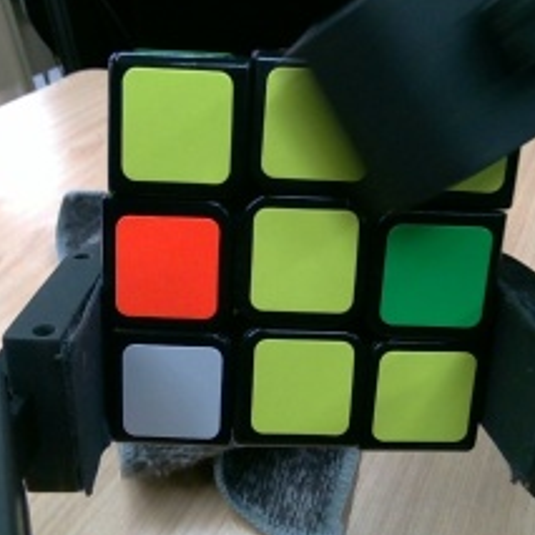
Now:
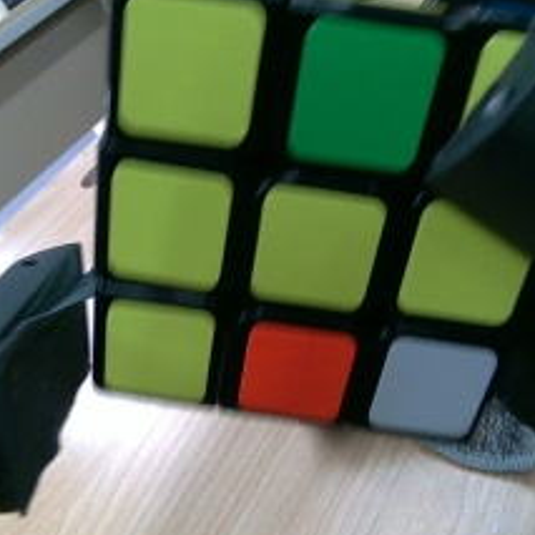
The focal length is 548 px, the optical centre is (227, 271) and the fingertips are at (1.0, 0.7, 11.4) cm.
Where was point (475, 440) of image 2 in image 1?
[286, 515]
